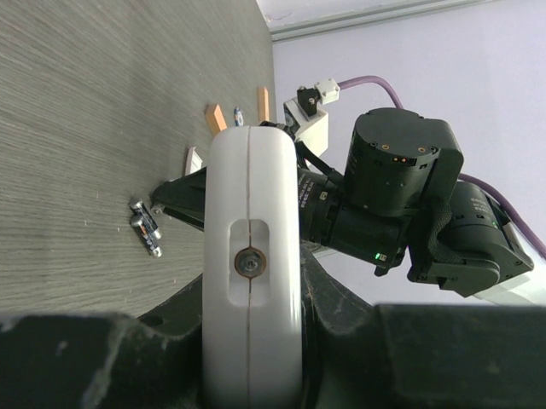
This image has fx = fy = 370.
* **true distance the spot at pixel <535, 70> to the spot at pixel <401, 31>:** 31 cm
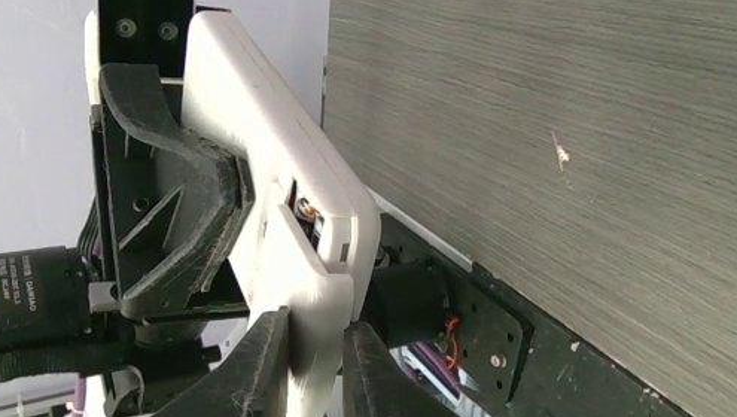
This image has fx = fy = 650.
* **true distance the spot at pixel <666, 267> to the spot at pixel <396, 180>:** 26 cm
